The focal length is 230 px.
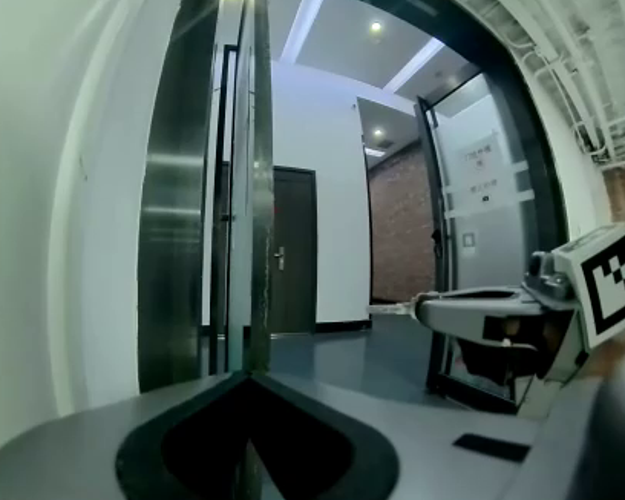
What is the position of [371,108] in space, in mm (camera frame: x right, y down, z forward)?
(1250, -2694, 4216)

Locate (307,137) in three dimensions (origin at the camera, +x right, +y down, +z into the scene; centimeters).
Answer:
(-2.1, -171.0, 338.4)

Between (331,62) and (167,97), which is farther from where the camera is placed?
(331,62)

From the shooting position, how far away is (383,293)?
14.884 feet

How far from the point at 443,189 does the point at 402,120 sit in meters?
3.670

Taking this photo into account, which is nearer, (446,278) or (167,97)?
(167,97)

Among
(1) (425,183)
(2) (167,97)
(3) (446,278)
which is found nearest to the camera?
(2) (167,97)

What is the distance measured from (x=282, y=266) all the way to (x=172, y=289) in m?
2.753

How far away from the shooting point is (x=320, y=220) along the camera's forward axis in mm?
3293

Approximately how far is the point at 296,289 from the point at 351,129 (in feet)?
9.139

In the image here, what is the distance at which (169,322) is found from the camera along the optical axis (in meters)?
0.231

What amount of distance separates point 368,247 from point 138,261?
3.521 metres

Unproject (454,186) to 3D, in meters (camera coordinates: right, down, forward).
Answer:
(1.020, -0.440, 1.600)

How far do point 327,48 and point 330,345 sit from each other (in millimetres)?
4340

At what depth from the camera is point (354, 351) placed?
2.411 metres

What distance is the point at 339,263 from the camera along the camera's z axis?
10.947 ft

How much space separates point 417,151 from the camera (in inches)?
176.43

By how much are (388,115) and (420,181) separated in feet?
4.695

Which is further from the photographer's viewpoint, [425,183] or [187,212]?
[425,183]

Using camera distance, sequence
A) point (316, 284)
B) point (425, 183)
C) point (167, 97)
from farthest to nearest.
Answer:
point (425, 183), point (316, 284), point (167, 97)

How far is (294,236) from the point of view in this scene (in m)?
3.098

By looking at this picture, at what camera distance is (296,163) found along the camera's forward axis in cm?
324.6

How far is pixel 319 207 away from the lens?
3.306 meters
